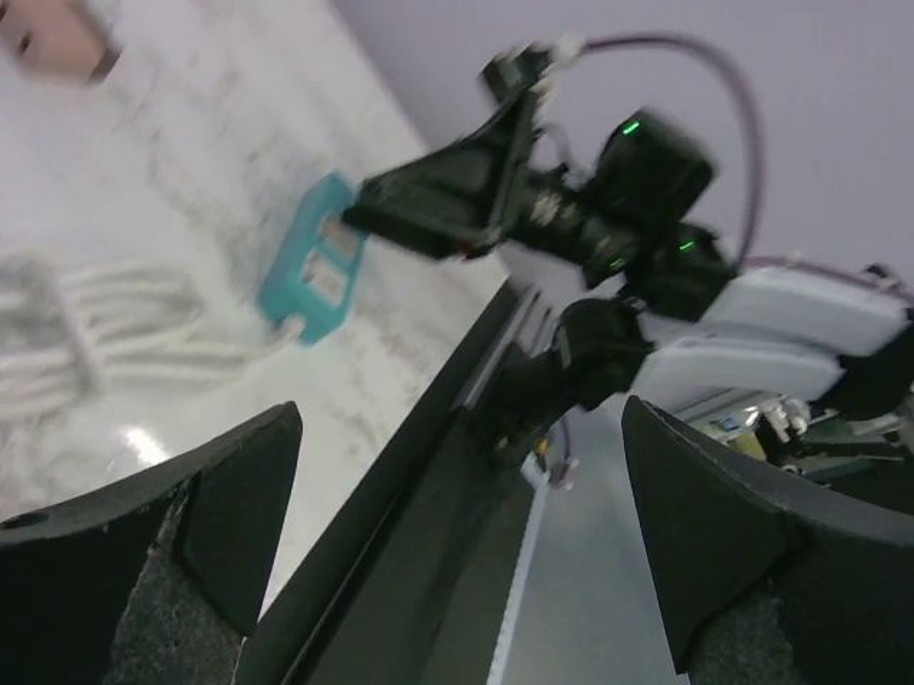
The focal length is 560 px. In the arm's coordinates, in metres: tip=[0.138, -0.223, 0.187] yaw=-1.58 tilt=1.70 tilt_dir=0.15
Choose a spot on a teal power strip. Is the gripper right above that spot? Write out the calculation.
Teal power strip: pixel (309, 284)
Going straight down, the gripper lands at: (136, 614)
Offset right in the image ≈ -0.001 m
Offset up in the image ≈ 0.198 m
Image right, in the arm's axes = (cos(yaw), sin(yaw)) = (cos(-1.58), sin(-1.58)) = (-0.009, -1.000)
Image up, in the arm's axes = (-sin(yaw), cos(yaw)) = (1.000, -0.009)
Move = offset right × image right + offset up × image up = -0.001 × (-0.009, -1.000) + 0.198 × (1.000, -0.009) = (0.198, -0.001) m
Target = tip + move = (0.138, -0.223) + (0.198, -0.001) = (0.336, -0.224) m
Length of the move = √(0.198² + (-0.001)²) = 0.198 m
Lined up (within 0.02 m)? 0.198 ≥ 0.02, so no
